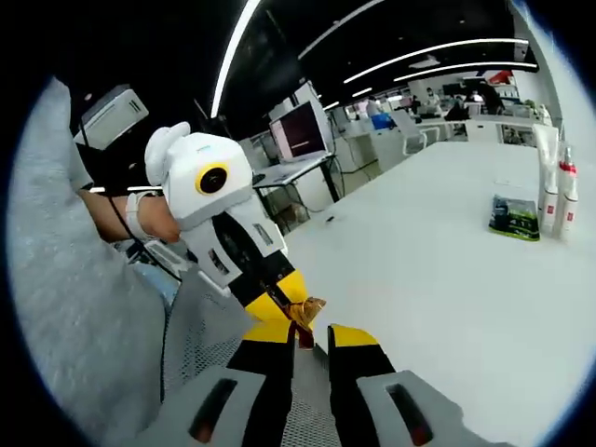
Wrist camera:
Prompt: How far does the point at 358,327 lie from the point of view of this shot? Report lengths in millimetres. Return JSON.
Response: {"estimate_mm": 225}

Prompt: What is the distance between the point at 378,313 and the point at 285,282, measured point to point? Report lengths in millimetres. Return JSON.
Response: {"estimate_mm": 150}

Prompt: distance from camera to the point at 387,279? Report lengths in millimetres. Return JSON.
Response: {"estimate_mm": 273}

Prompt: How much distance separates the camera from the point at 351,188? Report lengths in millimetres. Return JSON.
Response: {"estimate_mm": 2856}

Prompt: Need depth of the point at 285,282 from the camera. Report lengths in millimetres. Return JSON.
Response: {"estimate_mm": 150}

